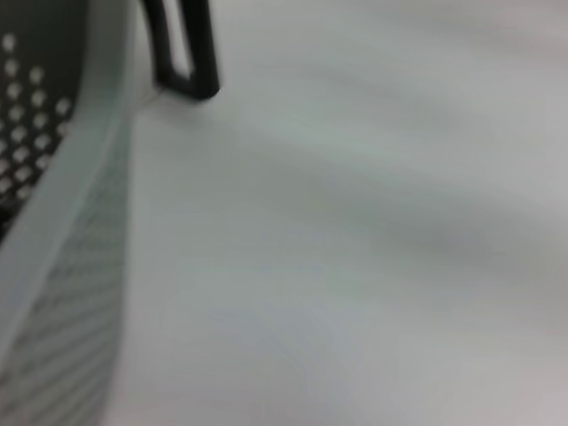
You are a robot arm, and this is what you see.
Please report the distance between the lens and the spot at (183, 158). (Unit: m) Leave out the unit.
0.401
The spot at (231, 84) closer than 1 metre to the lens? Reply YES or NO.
YES
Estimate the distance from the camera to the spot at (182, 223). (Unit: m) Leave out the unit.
0.360
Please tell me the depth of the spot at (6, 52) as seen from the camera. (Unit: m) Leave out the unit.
0.252
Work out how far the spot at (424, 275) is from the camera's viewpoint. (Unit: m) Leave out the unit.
0.363
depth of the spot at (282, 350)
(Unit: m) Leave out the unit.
0.312
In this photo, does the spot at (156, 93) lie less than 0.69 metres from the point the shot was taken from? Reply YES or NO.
YES
